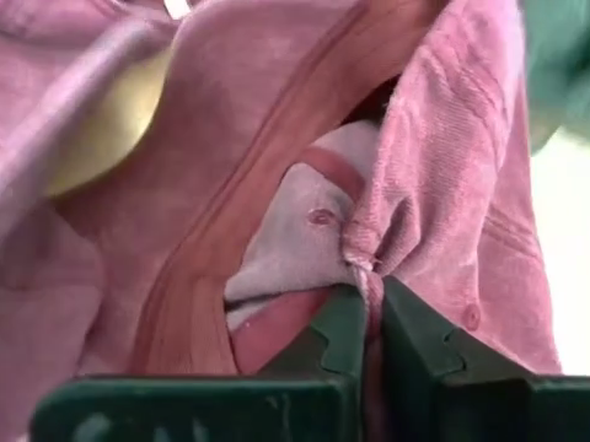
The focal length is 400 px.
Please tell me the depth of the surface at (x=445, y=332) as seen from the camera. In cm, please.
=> 6.9 centimeters.
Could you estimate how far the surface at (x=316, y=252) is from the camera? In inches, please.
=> 4.0 inches.
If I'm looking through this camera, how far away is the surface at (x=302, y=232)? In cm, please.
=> 10.6 centimeters.
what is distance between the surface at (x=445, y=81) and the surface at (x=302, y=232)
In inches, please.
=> 2.3 inches.
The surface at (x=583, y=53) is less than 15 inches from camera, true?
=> Yes.
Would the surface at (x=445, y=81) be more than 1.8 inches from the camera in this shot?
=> Yes.
